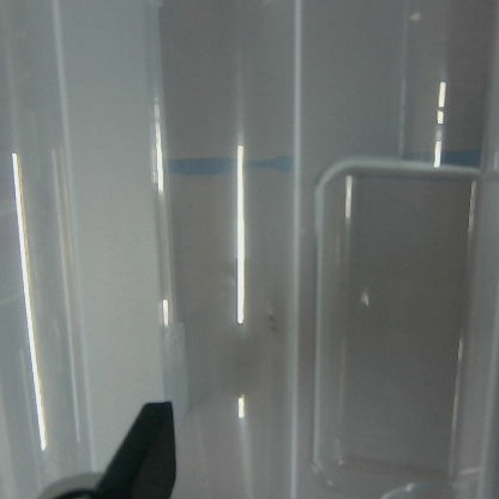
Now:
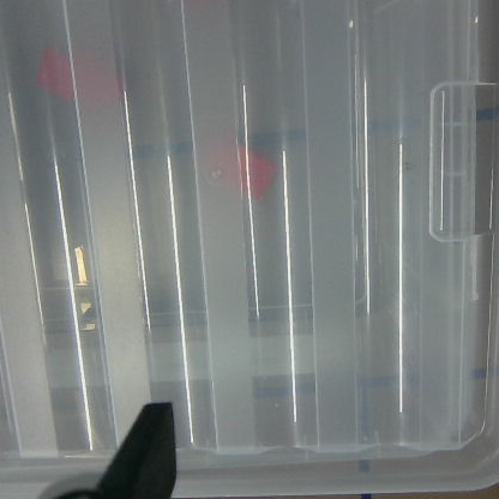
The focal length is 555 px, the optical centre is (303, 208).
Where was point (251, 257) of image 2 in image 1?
out of view
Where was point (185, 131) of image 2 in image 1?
out of view
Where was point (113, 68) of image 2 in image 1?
out of view
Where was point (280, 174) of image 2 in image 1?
out of view
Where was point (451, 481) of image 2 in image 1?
out of view
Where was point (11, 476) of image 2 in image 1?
out of view
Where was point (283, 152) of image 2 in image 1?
out of view
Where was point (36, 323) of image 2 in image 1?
out of view
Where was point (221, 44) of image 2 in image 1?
out of view
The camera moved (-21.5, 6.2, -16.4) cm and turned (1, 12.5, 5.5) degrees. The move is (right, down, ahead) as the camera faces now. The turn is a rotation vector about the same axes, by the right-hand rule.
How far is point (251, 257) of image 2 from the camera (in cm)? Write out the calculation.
Match in image 1: out of view, so can't triangulate
Estimated depth ≈ 32.7 cm
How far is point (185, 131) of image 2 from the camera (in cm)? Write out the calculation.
Match in image 1: out of view, so can't triangulate
Estimated depth ≈ 31.3 cm
